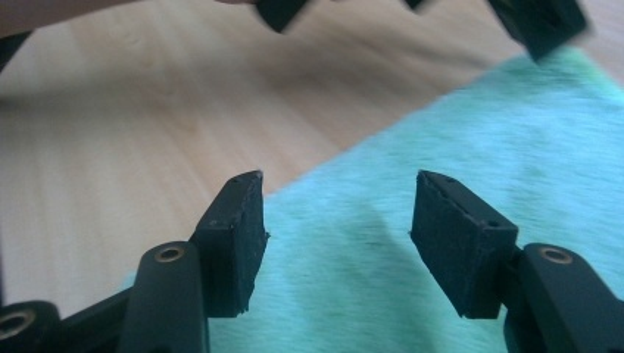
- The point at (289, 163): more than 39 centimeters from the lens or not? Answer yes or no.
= No.
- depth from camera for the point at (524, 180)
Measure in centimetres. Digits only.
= 15
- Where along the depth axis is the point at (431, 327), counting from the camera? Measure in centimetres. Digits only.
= 11
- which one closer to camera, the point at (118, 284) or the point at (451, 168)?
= point at (118, 284)
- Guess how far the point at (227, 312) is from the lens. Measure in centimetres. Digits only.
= 7
